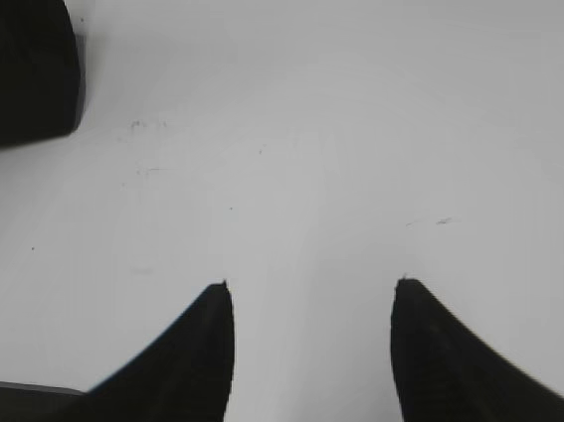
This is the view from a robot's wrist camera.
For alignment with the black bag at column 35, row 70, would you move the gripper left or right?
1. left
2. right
1. left
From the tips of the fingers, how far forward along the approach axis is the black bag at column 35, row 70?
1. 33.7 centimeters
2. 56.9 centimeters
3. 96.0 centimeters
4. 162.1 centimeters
1. 33.7 centimeters
